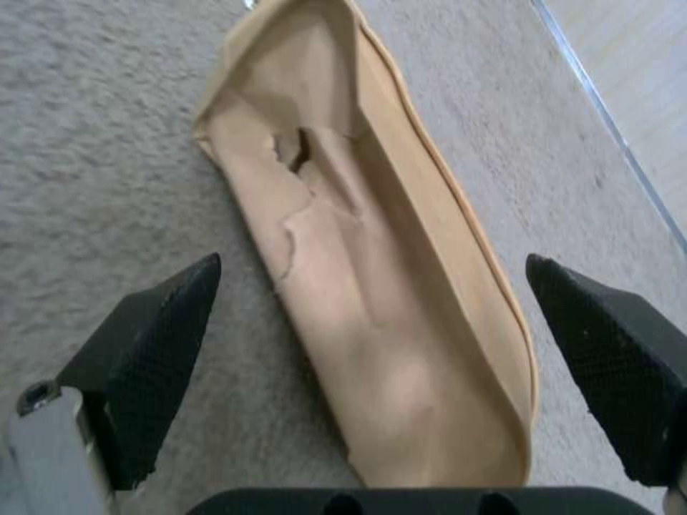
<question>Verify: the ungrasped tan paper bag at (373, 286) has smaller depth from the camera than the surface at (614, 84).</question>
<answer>yes</answer>
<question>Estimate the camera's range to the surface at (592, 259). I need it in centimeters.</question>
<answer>36.9 centimeters</answer>
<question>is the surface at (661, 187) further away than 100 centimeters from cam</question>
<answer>no</answer>
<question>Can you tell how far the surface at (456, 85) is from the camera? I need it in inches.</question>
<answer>12.4 inches</answer>
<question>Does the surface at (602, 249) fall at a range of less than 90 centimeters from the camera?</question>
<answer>yes</answer>
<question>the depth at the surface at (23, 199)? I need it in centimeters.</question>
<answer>11.5 centimeters</answer>
